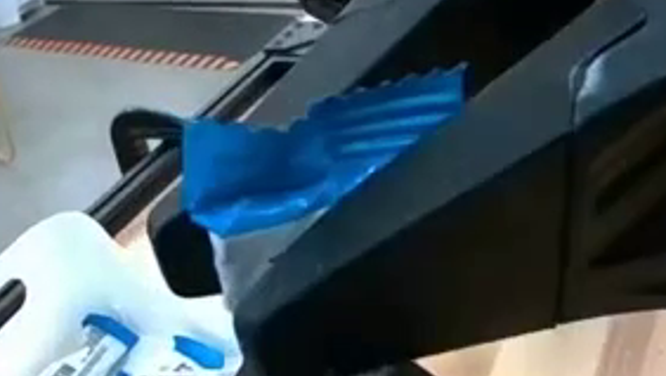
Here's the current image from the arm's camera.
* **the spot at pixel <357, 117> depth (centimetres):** 8
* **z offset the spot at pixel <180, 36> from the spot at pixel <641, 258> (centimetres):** 313
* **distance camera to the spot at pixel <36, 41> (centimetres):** 348
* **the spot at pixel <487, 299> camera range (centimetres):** 8
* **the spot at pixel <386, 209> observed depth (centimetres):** 7
